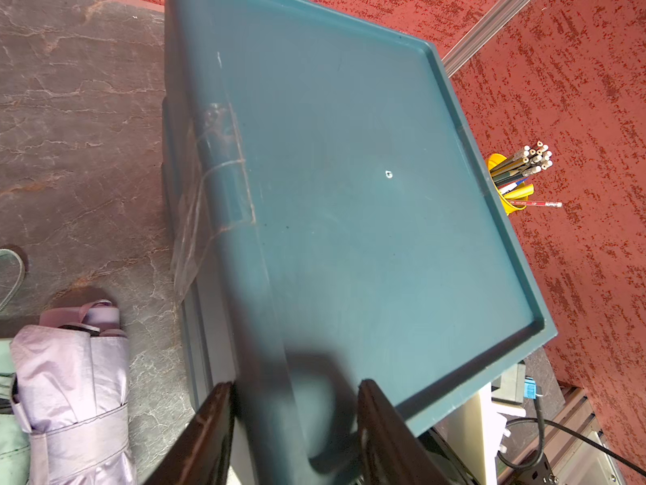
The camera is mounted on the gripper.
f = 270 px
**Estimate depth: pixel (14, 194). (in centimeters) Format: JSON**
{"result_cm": 22.4}

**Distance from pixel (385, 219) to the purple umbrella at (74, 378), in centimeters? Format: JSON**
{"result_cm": 22.5}

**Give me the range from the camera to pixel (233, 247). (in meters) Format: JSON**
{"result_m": 0.087}

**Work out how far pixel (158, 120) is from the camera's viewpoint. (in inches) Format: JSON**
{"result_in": 12.3}

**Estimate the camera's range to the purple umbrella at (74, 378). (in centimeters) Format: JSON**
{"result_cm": 16.9}

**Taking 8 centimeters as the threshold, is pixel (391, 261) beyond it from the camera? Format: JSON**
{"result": true}

